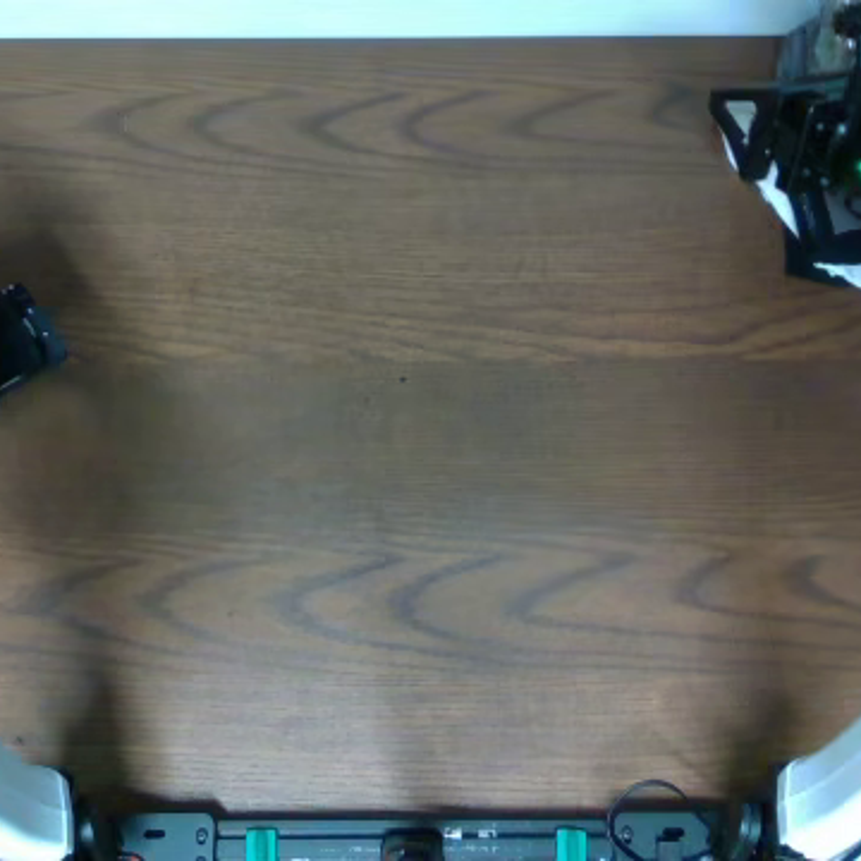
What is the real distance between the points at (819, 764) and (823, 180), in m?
0.381
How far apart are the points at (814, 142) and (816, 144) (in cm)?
0.4
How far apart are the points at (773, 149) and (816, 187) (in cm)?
4.2
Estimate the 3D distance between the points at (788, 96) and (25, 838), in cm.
65.6
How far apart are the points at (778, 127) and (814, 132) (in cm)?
2.3
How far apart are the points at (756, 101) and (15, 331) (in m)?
0.535
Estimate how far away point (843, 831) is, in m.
0.625
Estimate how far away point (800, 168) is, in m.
0.722
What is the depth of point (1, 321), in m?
0.788
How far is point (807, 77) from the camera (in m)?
0.795
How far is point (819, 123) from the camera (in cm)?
70.5
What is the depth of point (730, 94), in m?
0.758
